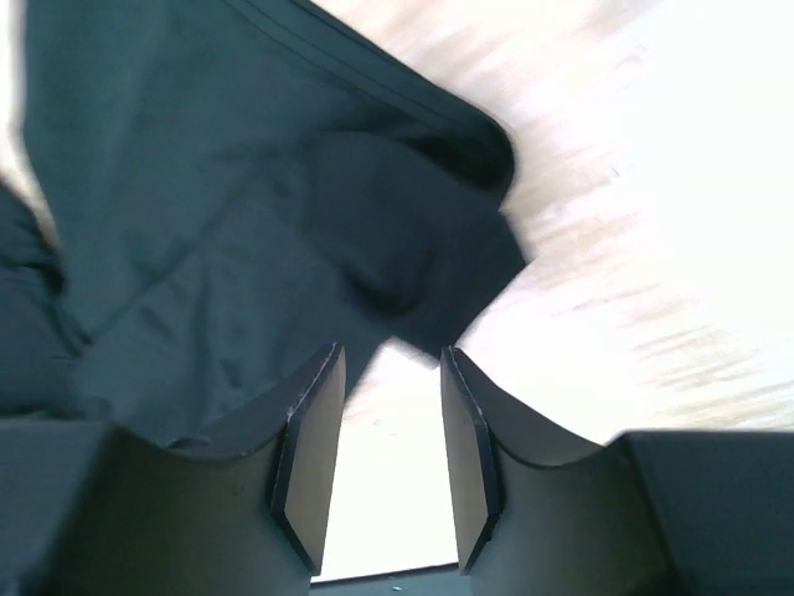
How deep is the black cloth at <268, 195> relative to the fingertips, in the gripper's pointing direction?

That'd be 12.0 centimetres.

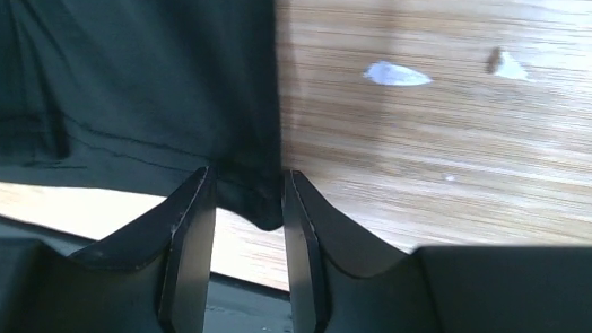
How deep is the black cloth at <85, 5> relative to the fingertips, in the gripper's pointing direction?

That'd be 4.7 centimetres.

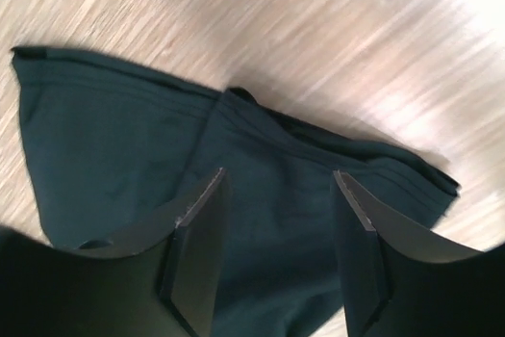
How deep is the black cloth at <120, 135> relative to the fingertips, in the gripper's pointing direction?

That'd be 7.8 centimetres.

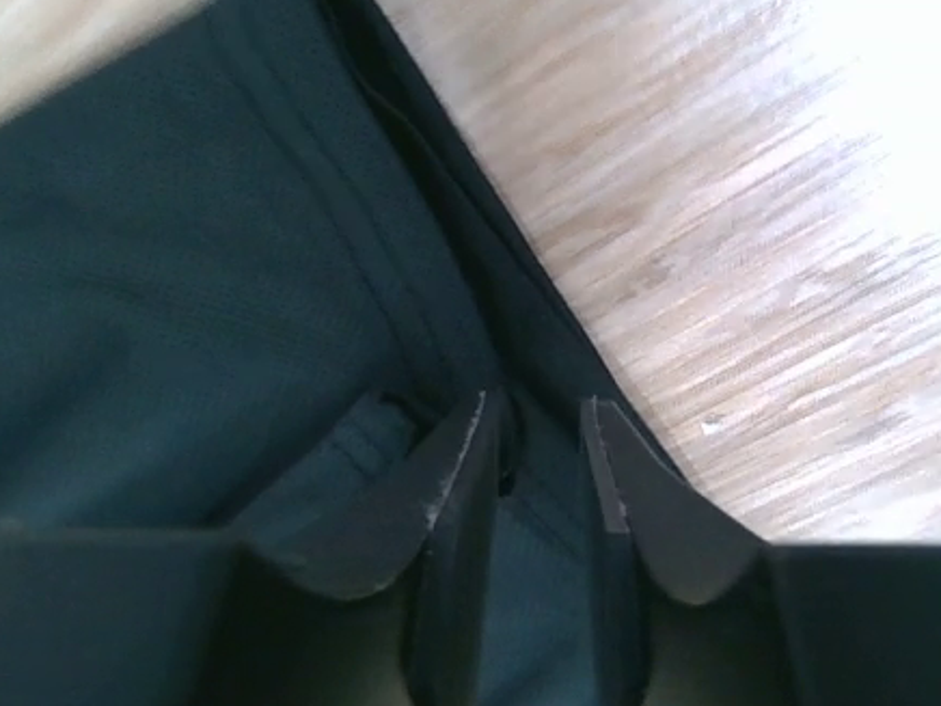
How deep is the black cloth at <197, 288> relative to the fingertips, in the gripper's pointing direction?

That'd be 3.0 centimetres.

